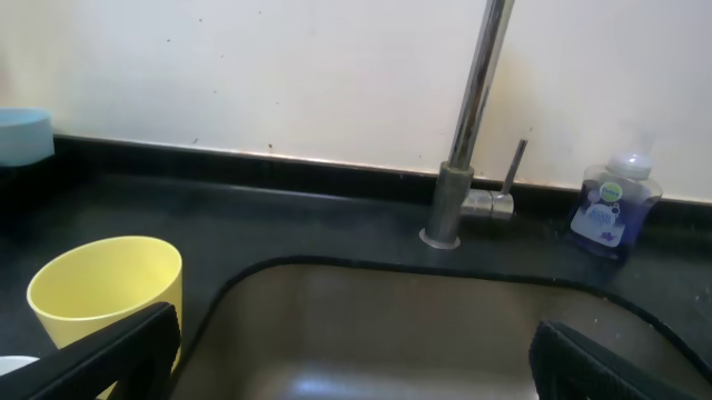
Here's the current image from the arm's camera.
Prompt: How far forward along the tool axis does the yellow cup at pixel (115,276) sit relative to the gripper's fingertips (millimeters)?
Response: 120 mm

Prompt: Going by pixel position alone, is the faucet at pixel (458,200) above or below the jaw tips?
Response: above

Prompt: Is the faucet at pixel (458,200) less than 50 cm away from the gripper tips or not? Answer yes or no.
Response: yes

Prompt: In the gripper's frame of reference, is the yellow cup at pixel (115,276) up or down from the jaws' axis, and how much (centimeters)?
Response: down by 8.8 cm

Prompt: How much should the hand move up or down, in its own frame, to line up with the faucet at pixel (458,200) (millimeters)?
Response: down by 115 mm

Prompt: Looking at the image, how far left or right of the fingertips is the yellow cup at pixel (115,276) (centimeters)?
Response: left by 16.8 cm

